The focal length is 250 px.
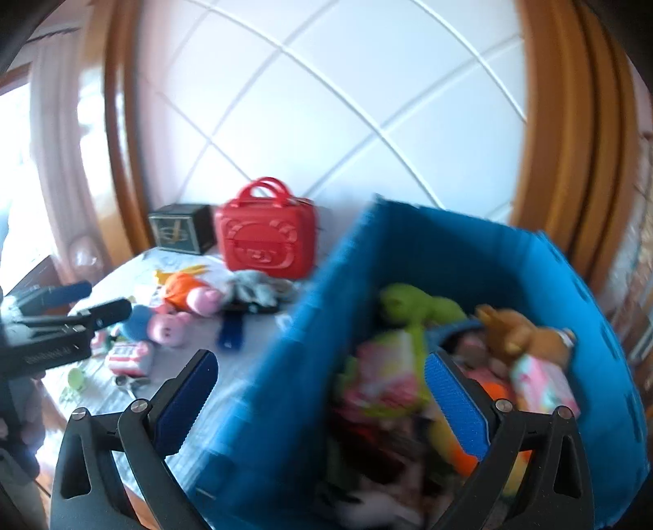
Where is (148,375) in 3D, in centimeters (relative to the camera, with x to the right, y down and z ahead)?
(-41.2, 23.1, 46.4)

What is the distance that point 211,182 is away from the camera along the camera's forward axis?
0.864m

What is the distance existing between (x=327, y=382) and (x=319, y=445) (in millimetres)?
91

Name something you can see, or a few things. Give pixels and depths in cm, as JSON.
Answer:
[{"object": "green plush", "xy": [416, 304], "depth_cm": 49.1}, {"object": "brown bear", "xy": [518, 330], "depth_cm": 26.6}]

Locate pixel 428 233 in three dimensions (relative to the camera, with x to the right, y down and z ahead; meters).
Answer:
(0.230, -0.097, 0.503)

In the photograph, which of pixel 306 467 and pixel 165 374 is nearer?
pixel 306 467

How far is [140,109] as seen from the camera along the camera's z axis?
0.717 m

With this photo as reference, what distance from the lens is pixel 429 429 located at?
0.240 m

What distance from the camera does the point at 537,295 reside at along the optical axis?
1.179 ft

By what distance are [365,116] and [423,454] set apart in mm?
785

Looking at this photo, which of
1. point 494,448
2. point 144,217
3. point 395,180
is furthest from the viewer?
point 144,217

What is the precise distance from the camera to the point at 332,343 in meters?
0.271

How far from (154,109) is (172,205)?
18.20 inches

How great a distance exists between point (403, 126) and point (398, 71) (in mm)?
176

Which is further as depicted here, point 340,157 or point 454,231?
point 340,157

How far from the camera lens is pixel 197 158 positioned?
81.9 cm

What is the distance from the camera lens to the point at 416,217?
501 millimetres

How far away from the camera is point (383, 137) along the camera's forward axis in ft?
2.084
